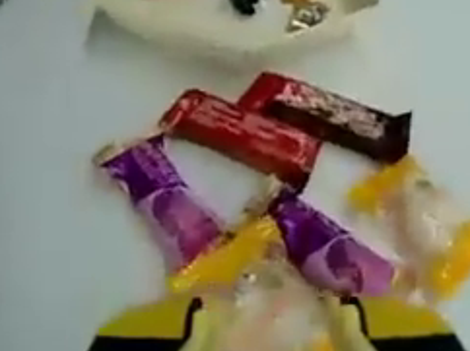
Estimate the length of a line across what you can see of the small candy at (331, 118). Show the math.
Actual size ≈ 9.7 cm
Endpoints: (245, 93), (409, 142)
Size in the image = √((409 - 245)² + (142 - 93)²) = 171 px
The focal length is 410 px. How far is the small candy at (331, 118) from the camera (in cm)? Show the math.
Distance = focal length × actual size / size in the image = 410 × 9.7 / 171 = 23.3 cm
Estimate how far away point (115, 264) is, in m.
0.164
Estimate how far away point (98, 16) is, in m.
0.289
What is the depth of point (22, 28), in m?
0.272
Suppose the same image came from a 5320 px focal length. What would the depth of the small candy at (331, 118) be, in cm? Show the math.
Distance = focal length × actual size / size in the image = 5320 × 9.7 / 171 = 301.8 cm
